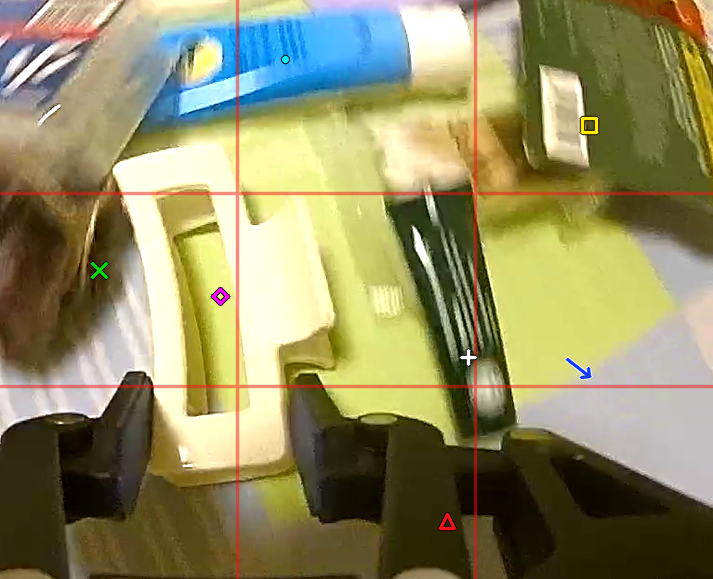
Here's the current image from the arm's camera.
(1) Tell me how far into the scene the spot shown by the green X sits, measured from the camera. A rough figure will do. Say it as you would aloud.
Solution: one hundred eighty-nine millimetres
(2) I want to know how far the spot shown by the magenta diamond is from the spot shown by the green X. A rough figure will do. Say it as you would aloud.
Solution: forty-seven millimetres
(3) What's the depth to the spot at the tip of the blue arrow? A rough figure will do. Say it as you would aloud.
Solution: two hundred four millimetres
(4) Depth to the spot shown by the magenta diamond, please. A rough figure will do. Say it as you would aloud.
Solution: one hundred sixty-six millimetres
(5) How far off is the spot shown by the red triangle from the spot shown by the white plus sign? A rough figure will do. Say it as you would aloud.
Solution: ninety-six millimetres
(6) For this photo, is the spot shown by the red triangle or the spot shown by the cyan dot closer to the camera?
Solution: the spot shown by the red triangle
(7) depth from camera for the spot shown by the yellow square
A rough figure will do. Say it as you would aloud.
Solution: one hundred ninety-seven millimetres
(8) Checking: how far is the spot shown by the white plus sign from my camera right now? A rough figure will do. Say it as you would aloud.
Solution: one hundred seventy-four millimetres
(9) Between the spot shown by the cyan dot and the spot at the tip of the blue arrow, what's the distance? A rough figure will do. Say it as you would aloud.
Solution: one hundred thirty-eight millimetres
